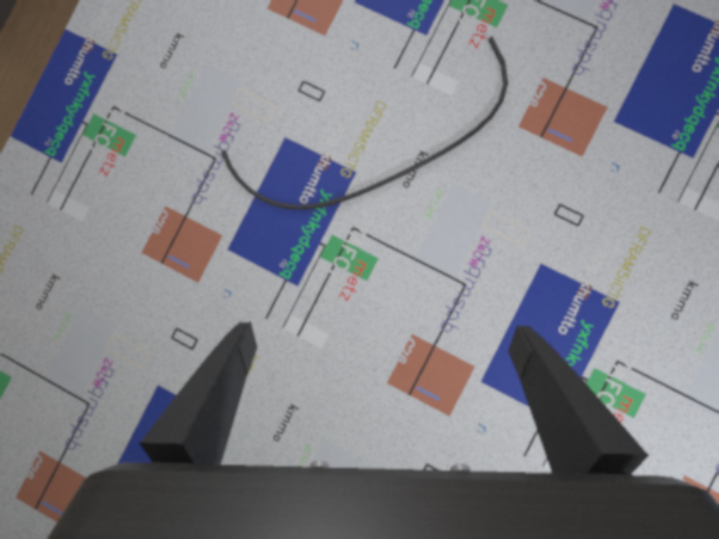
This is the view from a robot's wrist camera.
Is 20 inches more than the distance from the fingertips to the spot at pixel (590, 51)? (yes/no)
yes
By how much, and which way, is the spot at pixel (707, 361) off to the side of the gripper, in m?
right 0.312 metres
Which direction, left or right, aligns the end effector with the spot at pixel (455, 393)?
right
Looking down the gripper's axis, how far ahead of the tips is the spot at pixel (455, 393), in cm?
10.6 centimetres
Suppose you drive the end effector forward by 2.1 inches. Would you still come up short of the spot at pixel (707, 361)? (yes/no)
yes
